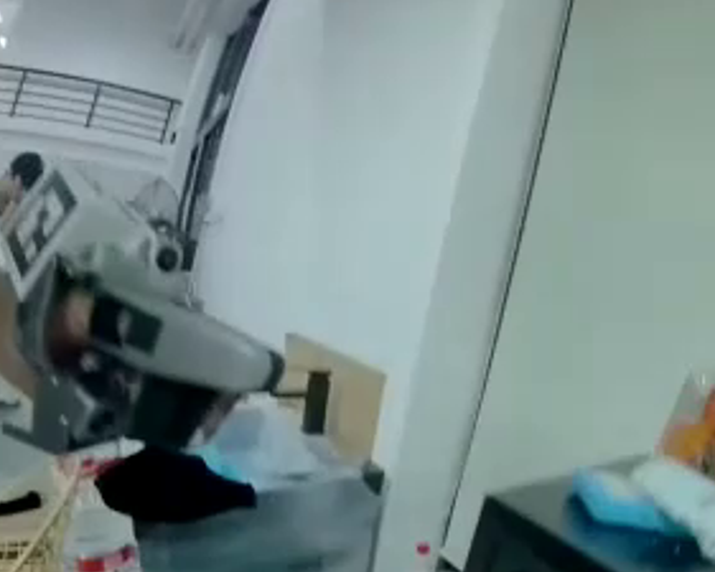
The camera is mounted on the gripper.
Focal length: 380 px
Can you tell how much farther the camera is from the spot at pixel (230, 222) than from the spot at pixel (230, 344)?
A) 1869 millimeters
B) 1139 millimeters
A) 1869 millimeters
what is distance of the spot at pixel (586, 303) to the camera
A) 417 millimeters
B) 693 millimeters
B) 693 millimeters
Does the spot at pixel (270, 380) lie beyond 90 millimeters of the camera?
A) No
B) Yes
B) Yes
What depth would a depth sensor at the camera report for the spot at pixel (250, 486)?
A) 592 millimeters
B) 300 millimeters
A) 592 millimeters
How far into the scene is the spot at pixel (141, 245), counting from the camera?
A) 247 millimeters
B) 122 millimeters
A) 247 millimeters
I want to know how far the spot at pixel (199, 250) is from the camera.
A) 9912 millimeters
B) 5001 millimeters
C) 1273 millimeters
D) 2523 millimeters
D) 2523 millimeters
